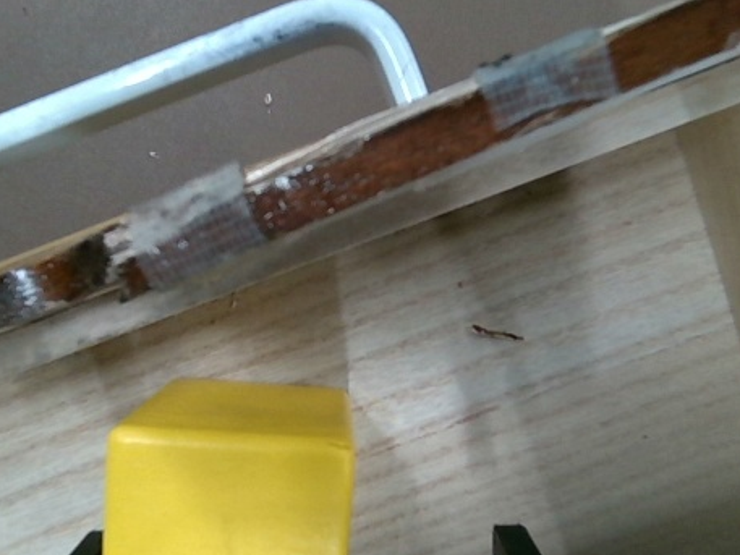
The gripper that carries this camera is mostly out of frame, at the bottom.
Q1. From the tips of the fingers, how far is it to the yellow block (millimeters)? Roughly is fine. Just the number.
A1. 47

